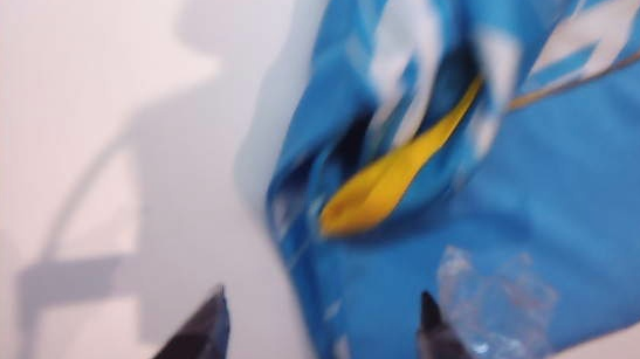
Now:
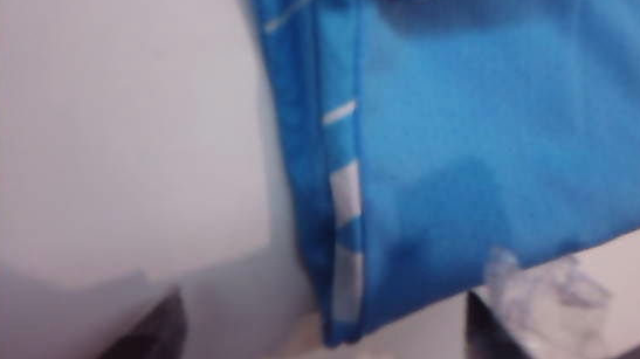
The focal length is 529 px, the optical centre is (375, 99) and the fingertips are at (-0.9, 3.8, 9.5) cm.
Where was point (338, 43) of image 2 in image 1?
[325, 273]
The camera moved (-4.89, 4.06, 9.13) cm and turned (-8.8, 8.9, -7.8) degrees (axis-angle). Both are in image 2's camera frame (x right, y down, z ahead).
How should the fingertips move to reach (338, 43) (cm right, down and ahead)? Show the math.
Same point in image 1: (325, 273)
Lens distortion: small
With the camera's turn undone = (325, 273) rotated by (8.8, -8.9, 7.8) degrees = (226, 177)
Shift in y = 177 − 43 = 134 px
Pixels from centre = 177 − 99 = 78 px
Depth = (focal length × move down − pixels from centre × move ahead) / shift = (529 × 4.06 − 78 × 9.13) / 134 = (2147.74 − 712.14) / 134 = 1435.6 / 134 = 10.7 cm
Right of the camera = (x − centre x) × depth / focal length = (338 − 375) × 10.7 / 529 = -0.7 cm
Down from the camera = (y − centre y) × depth / focal length = (43 − 99) × 10.7 / 529 = -1.1 cm
From the fingertips = (right, down, depth) − fingertips = (-0.7, -1.1, 10.7) − (-0.9, 3.8, 9.5) = (0.2, -4.9, 1.2) cm
Would the fingertips close on that exact spot? no
